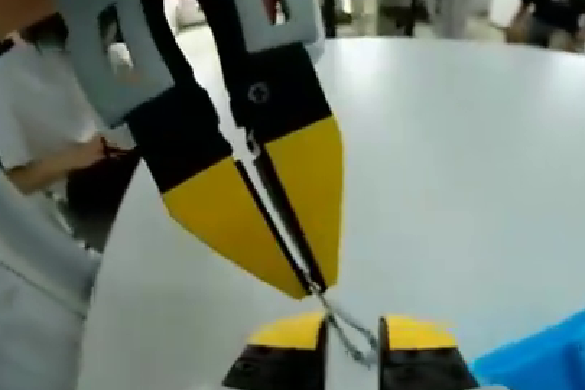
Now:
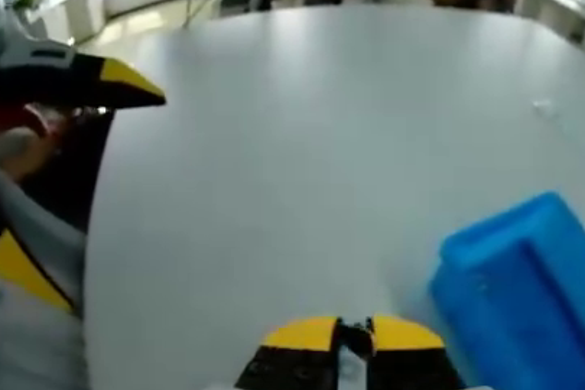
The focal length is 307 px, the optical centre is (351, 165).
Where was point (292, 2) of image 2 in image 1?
[362, 30]
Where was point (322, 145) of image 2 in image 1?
[362, 206]
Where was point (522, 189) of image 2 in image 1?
[582, 276]
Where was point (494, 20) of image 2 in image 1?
[567, 61]
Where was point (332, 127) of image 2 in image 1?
[378, 185]
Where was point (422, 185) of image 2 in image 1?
[469, 267]
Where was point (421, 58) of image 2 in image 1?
[488, 104]
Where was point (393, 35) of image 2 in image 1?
[460, 75]
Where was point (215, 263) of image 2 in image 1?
[220, 327]
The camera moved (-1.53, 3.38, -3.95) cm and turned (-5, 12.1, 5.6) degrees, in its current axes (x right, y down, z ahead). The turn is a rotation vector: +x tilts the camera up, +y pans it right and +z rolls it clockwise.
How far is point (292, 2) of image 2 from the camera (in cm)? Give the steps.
In image 1: (362, 30)
Lens distortion: too large to triangulate
Estimated depth: about 236.8 cm
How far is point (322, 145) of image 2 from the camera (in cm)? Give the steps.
In image 1: (362, 206)
Lens distortion: small
With the camera's turn undone = (362, 206) rotated by (5, -12.1, -5.6) degrees = (300, 181)
Disparity in y = 181 - 145 = 36 px
Pixels from centre = 181 - 165 = 16 px
Depth = (focal length * move down - pixels from centre * move ahead) / disparity = (307 * 3.38 - 16 * (-3.95)) / 36 = (1037.66 - (-63.2)) / 36 = 1100.86 / 36 = 30.6 cm
